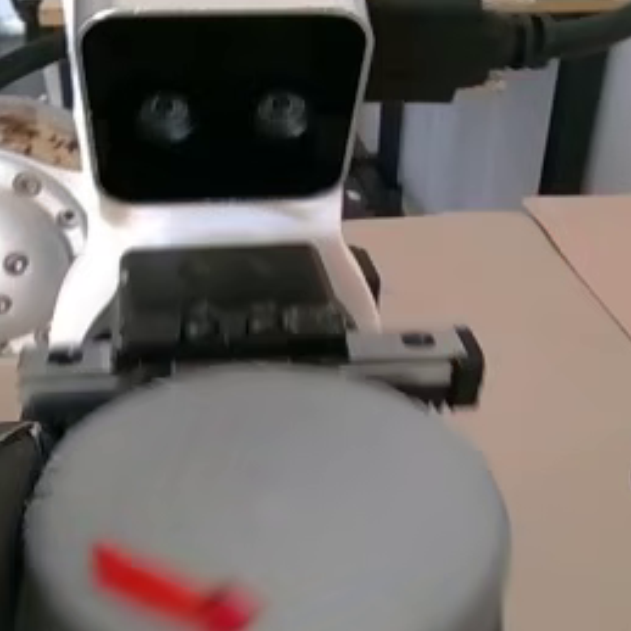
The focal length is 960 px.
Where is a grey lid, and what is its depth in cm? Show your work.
Pixel: (300, 488)
Endpoints: (28, 550), (507, 550)
Span in pixels = 507 - 28 = 479 px
Physical span ≈ 4.6 cm
Distance from the camera = focal length * physical span / span in pixels = 960 * 4.6 / 479 = 9.2 cm
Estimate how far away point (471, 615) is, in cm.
8.7
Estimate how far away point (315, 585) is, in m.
0.086
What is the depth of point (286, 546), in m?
0.090
